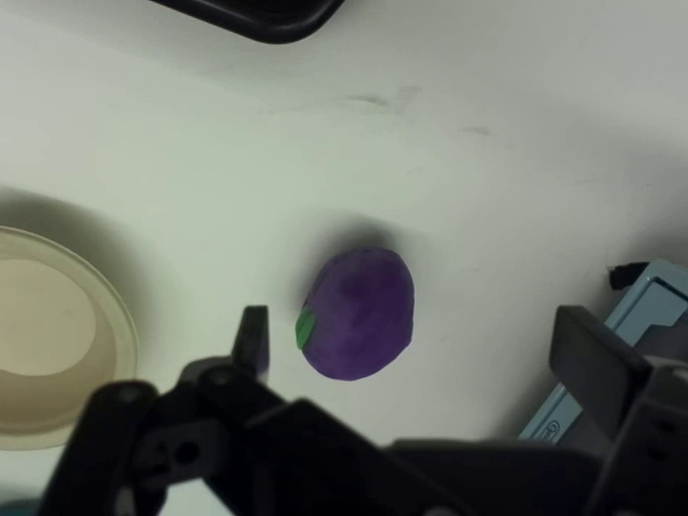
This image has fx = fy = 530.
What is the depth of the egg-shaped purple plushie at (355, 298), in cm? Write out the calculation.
Actual size ≈ 7.8 cm
Edges: (355, 249), (355, 379)
Apparent size = 379 − 249 = 130 px
Depth = focal length × actual size / apparent size = 530 × 7.8 / 130 = 31.8 cm
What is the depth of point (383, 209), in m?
0.336
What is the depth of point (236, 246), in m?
0.338
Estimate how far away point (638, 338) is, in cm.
32.2
